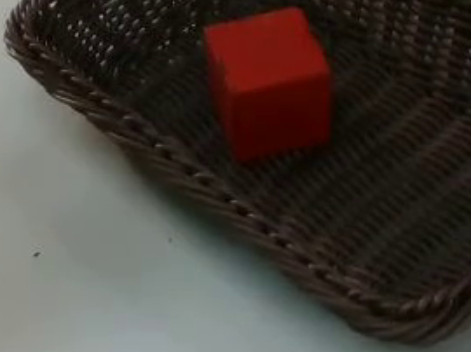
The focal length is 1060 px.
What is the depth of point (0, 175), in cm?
55.5
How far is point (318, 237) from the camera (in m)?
0.50
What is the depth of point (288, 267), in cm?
43.1
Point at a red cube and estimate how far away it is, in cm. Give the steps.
Pixel: (269, 72)
Endpoints: (256, 17), (286, 151)
Apparent size = sqrt((286 - 256)^2 + (151 - 17)^2) = 137 px
Real size ≈ 6.8 cm
Distance from the camera = focal length * real size / apparent size = 1060 * 6.8 / 137 = 52.6 cm
